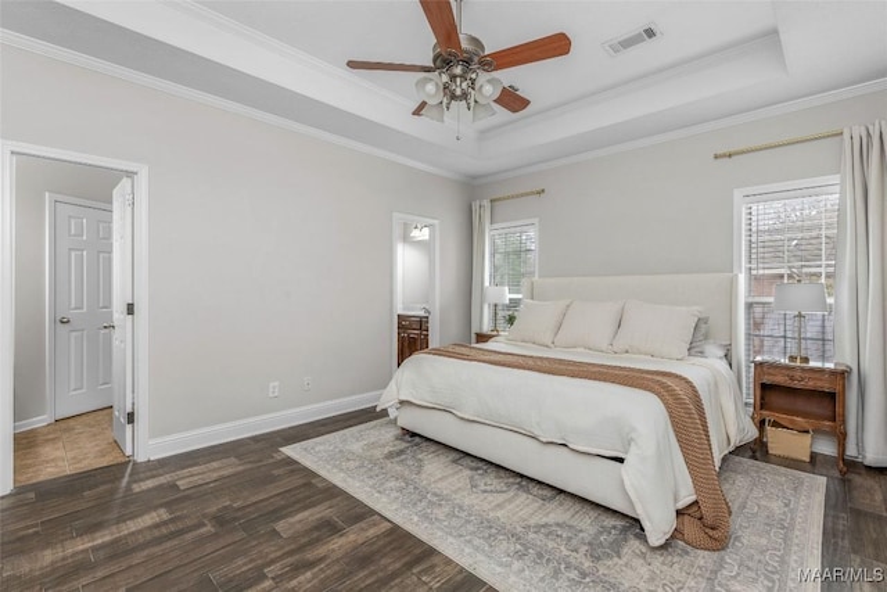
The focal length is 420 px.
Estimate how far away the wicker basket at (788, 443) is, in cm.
302.1
